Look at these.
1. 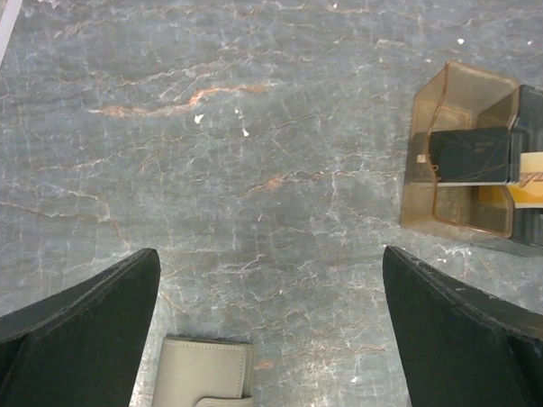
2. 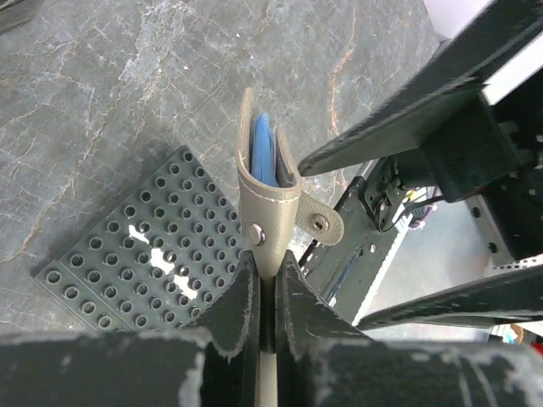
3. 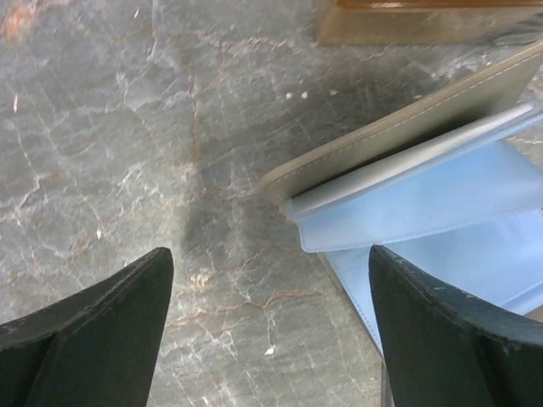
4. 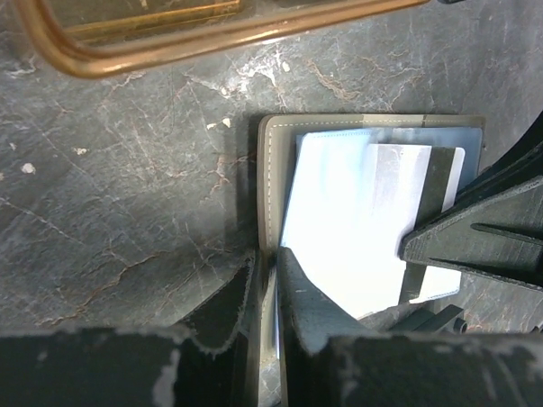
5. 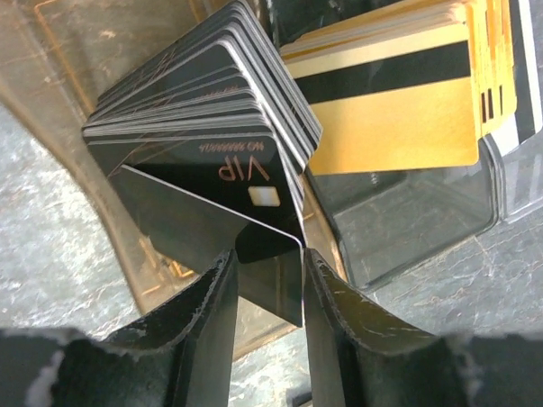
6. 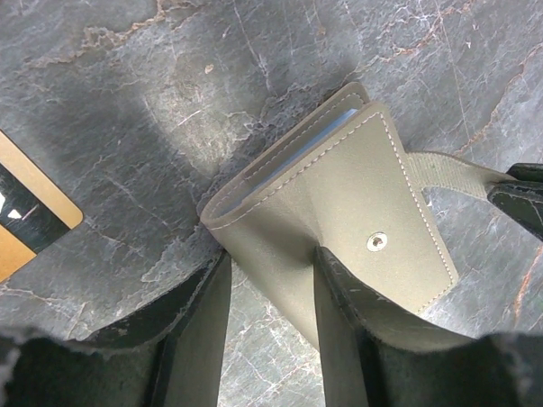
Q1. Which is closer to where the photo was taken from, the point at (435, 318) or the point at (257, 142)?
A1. The point at (257, 142)

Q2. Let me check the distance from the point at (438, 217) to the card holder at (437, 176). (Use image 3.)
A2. Approx. 1.6 cm

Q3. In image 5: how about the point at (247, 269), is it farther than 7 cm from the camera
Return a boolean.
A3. True

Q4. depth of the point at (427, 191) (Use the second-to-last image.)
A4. Approx. 24.6 cm

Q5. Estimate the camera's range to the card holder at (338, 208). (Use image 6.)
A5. Approx. 14.1 cm

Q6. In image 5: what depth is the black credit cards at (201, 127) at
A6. Approx. 13.5 cm

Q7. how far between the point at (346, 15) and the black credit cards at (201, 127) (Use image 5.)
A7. Approx. 10.6 cm

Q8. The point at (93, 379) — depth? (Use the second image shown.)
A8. Approx. 3.1 cm

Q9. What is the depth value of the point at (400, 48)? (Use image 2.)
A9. Approx. 57.9 cm

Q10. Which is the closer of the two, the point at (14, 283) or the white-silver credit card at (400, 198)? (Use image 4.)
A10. The point at (14, 283)

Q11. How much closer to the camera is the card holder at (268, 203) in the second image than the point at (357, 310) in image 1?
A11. 26.9 cm

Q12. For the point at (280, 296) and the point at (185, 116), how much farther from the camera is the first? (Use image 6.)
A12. Approx. 2.3 cm

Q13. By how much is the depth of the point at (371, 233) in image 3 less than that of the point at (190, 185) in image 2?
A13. 16.2 cm

